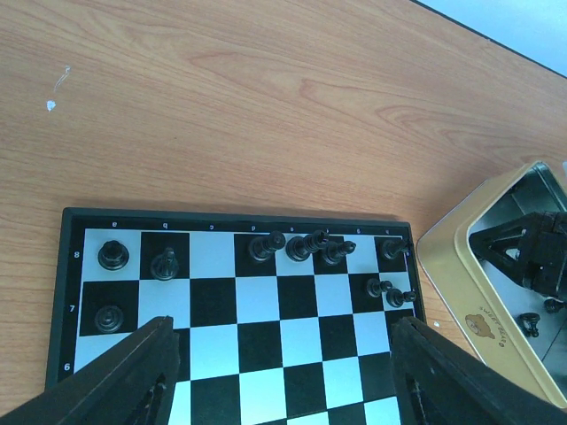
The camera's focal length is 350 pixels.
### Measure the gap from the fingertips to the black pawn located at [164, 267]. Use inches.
About 5.4 in straight-line.

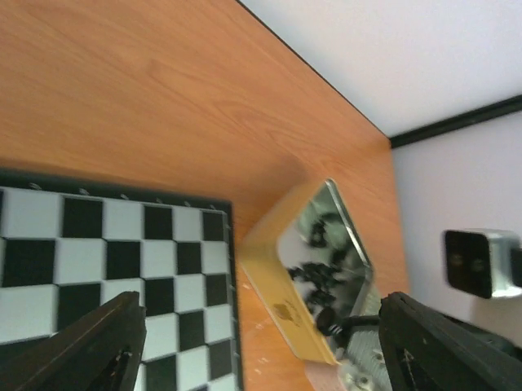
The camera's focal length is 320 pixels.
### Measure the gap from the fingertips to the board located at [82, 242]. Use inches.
About 7.5 in straight-line.

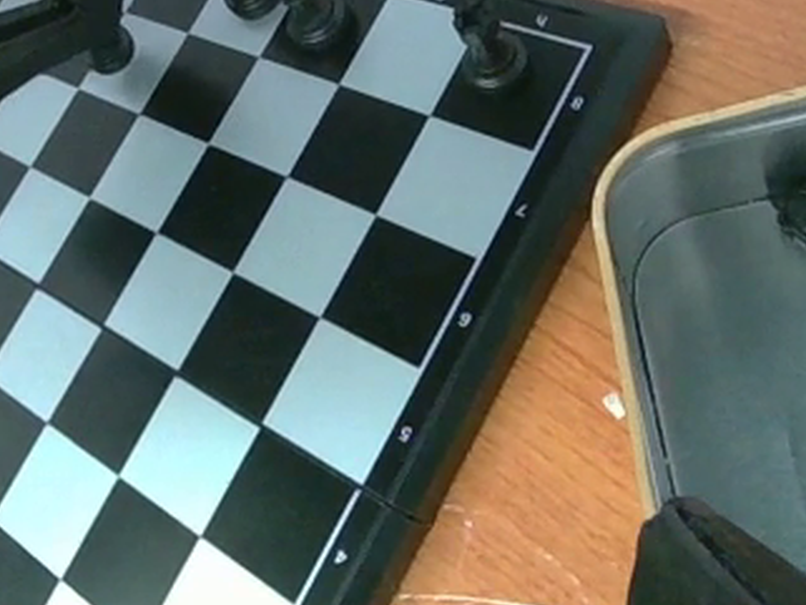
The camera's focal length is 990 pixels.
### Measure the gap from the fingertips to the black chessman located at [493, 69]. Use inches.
About 7.3 in straight-line.

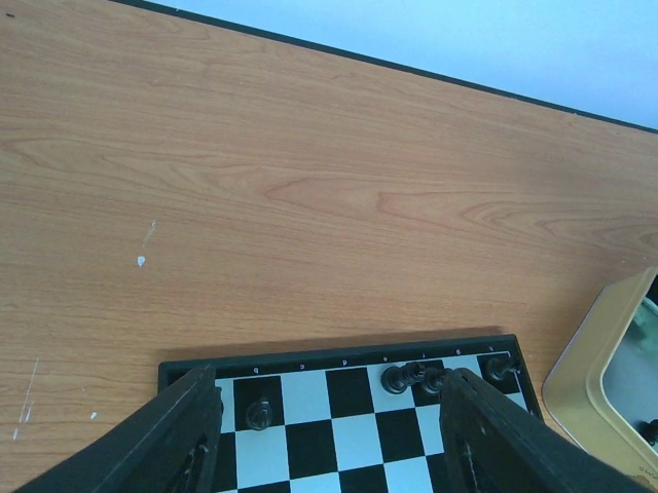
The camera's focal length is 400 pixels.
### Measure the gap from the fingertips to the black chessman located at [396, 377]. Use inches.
About 7.9 in straight-line.

